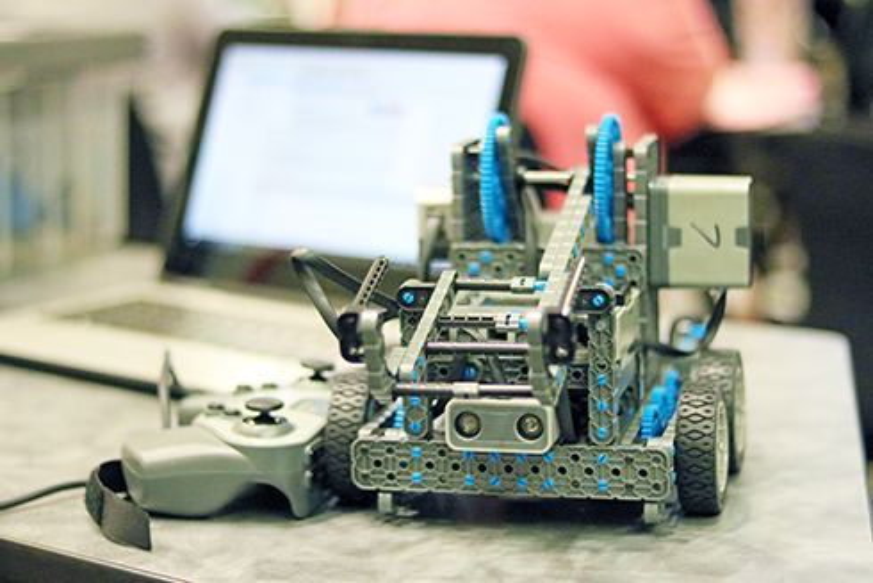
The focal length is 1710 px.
[INFO] distance from camera to the laptop keyboard at (196, 327): 120.1 cm
[INFO] more remote of the blue gear at (604, 175) and the laptop screen at (335, 138): the laptop screen
[INFO] camera range to the black rubber tire at (702, 450): 85.6 cm
[INFO] lens-to-spot at pixel (376, 480) distance: 87.1 cm
[INFO] the spot at pixel (740, 239)/the spot at pixel (537, 93) closer to camera: the spot at pixel (740, 239)
